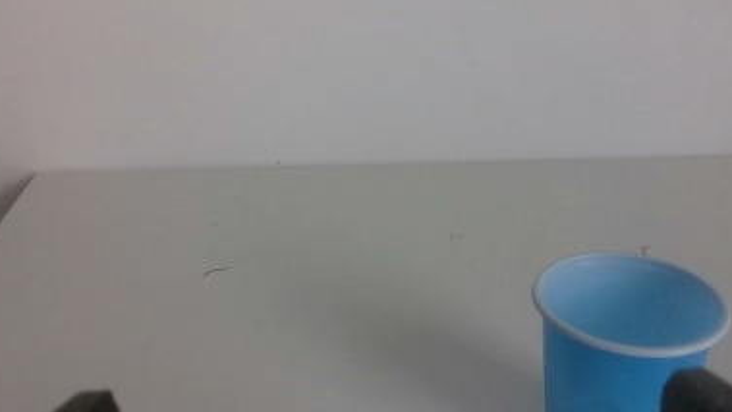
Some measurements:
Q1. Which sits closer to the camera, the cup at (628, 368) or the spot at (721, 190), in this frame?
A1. The cup at (628, 368)

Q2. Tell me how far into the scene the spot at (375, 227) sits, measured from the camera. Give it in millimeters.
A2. 555mm

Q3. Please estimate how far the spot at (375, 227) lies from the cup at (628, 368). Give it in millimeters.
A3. 267mm

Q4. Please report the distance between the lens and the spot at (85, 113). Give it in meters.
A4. 0.62m

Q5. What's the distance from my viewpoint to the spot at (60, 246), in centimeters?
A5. 54cm

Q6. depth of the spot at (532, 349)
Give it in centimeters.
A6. 43cm

